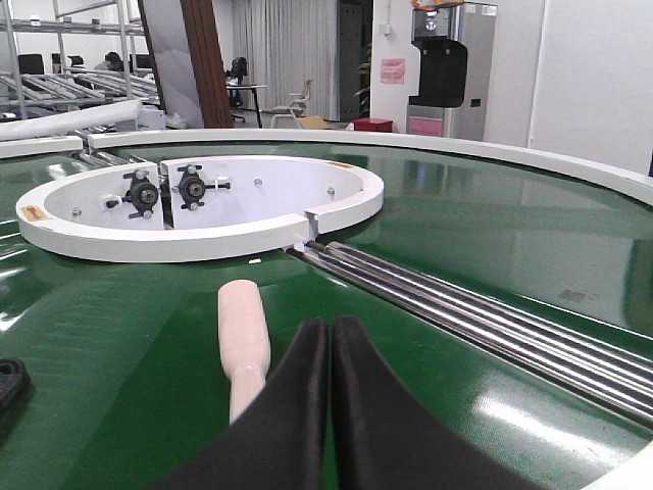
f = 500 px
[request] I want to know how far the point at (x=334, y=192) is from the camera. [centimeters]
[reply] 113.3 centimeters
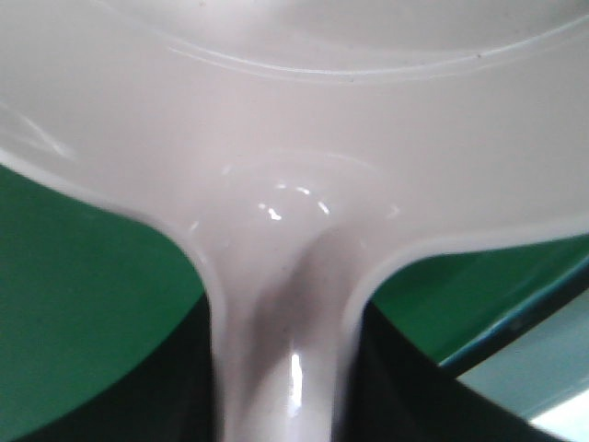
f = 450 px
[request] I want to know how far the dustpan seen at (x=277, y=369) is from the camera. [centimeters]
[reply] 10.0 centimeters
